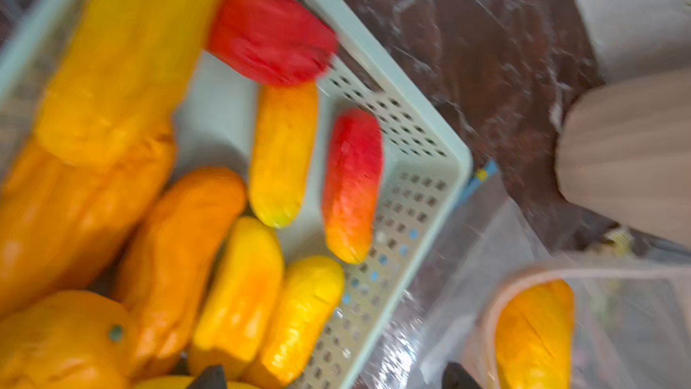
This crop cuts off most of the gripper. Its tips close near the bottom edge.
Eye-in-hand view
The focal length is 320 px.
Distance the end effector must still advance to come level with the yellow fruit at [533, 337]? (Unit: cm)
8.1 cm forward.
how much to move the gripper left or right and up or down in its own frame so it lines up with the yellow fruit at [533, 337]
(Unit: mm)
The gripper should go 128 mm right and 75 mm down.
